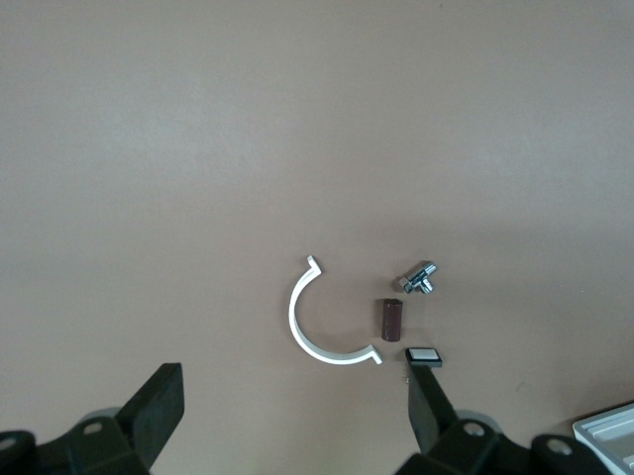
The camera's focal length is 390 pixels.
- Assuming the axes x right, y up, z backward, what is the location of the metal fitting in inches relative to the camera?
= (6.0, -2.2, -22.8)
